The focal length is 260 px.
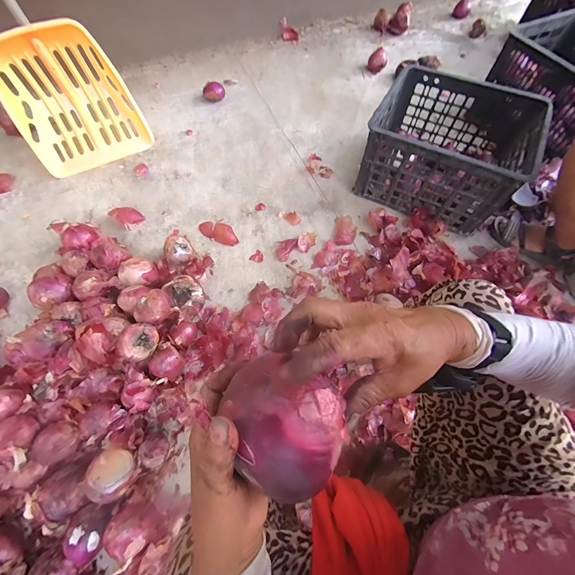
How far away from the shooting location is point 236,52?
50.25 inches

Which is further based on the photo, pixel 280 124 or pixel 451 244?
pixel 280 124

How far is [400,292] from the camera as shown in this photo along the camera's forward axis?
0.75 m

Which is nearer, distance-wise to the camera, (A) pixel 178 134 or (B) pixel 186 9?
(A) pixel 178 134

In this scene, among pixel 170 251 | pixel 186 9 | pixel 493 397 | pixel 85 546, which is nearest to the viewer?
pixel 493 397

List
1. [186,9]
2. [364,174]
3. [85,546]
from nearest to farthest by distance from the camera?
[85,546], [364,174], [186,9]

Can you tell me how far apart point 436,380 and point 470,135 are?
0.97m

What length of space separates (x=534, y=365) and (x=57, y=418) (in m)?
0.88

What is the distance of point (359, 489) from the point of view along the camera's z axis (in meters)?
0.36

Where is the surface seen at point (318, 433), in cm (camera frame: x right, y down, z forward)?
(2.1, 9.8, 17.5)

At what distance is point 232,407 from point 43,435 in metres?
0.68

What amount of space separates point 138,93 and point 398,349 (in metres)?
1.55

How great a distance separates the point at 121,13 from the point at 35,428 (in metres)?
1.63

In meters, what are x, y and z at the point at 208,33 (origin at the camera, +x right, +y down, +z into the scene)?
(-0.389, -1.246, 1.282)

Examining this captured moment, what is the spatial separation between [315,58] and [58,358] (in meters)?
1.56

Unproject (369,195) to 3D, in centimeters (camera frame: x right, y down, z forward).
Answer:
(29.2, -32.6, 92.7)

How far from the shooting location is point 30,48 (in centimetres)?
88.4

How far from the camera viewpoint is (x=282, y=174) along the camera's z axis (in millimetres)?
991

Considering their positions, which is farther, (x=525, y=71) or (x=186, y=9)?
(x=186, y=9)

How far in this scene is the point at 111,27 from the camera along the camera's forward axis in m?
1.16

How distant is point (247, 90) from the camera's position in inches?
46.68

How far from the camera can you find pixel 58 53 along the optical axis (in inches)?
36.09

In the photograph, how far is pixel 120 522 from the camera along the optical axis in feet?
1.75
